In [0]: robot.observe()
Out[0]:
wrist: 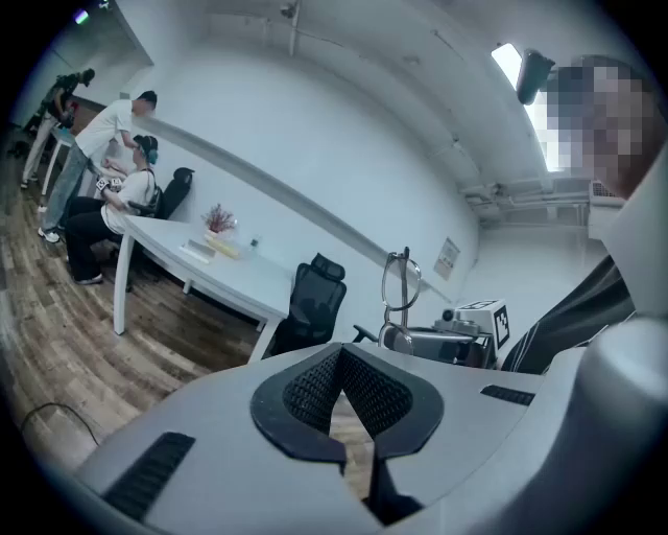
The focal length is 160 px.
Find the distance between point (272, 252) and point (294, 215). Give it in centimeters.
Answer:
44 cm.
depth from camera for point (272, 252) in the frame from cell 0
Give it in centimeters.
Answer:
155 cm.
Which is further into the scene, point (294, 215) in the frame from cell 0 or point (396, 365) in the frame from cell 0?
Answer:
Point (294, 215) in the frame from cell 0.
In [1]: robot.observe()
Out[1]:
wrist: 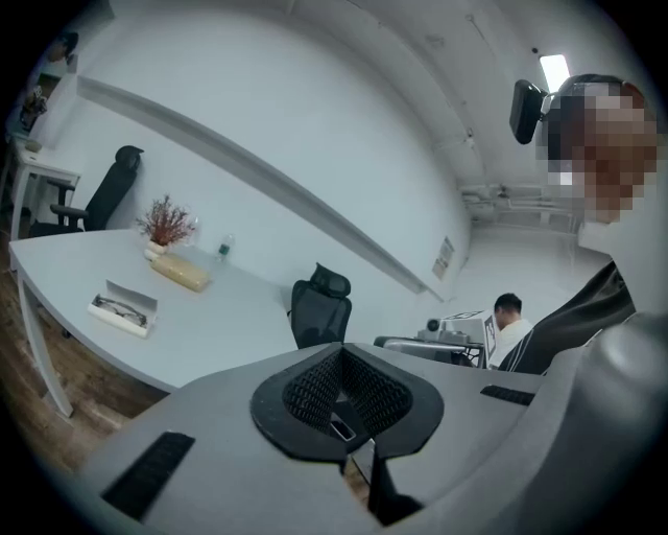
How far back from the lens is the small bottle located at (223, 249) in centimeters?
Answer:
95 cm.
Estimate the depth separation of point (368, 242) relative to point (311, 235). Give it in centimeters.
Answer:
19 cm.
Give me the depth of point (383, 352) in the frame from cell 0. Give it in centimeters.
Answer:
9 cm.
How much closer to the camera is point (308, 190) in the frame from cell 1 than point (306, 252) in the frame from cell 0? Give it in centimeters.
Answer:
63 cm.
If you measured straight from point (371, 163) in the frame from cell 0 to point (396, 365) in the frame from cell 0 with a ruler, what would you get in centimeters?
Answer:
189 cm.
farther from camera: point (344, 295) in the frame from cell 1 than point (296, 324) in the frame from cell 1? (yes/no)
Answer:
Yes.
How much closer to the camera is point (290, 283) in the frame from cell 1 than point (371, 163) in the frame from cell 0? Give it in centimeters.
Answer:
25 cm.
